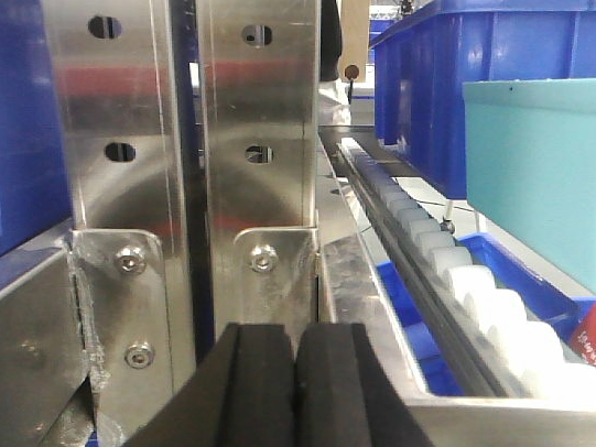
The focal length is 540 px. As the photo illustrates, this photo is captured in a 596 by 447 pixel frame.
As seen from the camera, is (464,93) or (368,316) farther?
(464,93)

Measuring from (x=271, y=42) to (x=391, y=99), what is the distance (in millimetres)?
501

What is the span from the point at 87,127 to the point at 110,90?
0.02m

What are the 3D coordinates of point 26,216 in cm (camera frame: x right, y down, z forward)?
(-14.5, -0.4, 29.0)

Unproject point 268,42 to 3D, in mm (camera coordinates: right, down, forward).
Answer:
(-12, -75, 221)

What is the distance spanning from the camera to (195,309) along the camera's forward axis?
268 millimetres

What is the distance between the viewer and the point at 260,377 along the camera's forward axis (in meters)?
0.10

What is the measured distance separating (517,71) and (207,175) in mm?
316

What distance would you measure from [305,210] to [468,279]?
128 mm

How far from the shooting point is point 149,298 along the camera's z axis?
24.9cm

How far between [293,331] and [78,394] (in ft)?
0.38

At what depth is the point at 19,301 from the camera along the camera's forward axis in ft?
0.73

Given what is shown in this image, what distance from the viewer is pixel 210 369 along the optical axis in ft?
0.32

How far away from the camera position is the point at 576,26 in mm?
434

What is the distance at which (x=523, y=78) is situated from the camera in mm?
446

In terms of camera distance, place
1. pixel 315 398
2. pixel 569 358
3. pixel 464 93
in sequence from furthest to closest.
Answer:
pixel 464 93, pixel 569 358, pixel 315 398

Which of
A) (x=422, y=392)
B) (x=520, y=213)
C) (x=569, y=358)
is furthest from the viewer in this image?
(x=520, y=213)

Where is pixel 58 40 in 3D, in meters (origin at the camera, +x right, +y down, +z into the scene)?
(-0.098, -0.075, 0.219)

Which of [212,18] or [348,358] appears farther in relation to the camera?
[212,18]

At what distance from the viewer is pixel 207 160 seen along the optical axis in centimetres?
23.5

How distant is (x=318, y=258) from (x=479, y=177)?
0.746 feet

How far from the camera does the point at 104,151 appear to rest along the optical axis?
0.24 metres

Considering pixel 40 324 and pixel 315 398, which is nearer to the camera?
pixel 315 398
